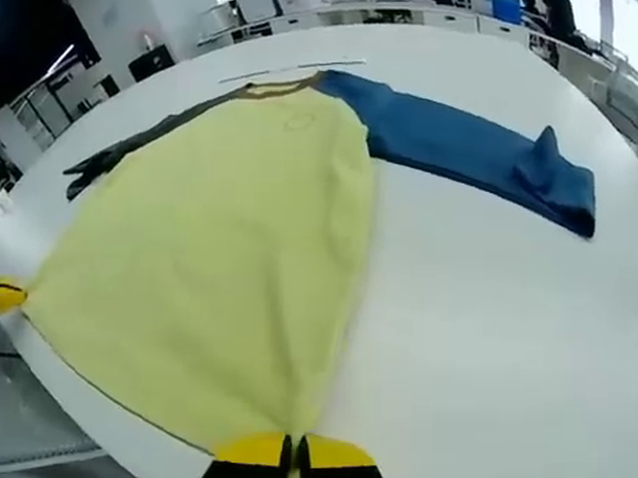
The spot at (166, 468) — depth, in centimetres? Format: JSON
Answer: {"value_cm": 9.8}
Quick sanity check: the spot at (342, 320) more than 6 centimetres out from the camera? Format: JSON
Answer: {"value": true}
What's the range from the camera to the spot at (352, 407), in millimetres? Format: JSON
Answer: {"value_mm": 113}
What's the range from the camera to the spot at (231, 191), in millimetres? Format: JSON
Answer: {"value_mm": 226}
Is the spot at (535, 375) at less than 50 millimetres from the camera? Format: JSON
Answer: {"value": false}
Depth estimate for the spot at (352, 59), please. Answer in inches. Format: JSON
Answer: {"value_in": 18.2}
